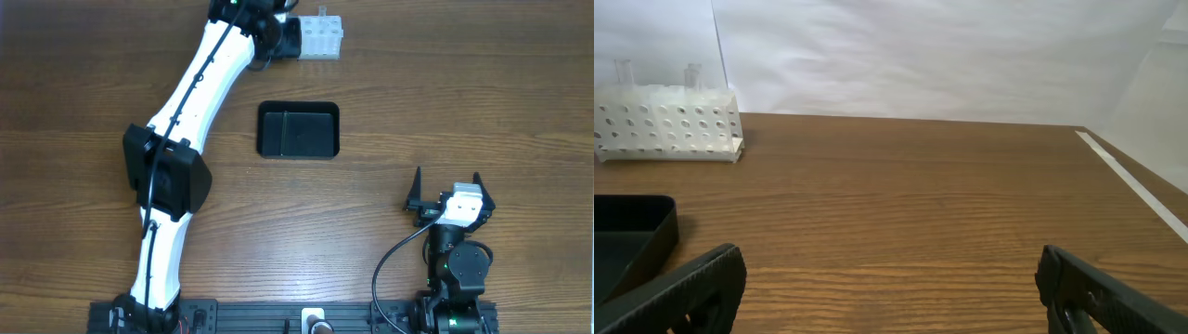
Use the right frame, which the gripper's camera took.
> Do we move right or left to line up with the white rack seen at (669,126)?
Left.
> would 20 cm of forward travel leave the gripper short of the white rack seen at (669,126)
Yes.
